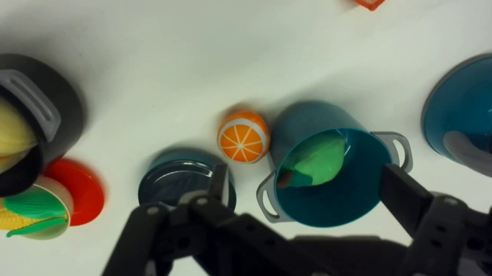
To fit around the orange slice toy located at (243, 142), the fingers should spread 54 mm.
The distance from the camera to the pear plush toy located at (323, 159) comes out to 280 mm.
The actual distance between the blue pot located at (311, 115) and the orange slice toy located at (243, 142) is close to 73 mm.
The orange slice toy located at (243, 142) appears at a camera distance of 277 mm.
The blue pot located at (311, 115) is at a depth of 279 mm.
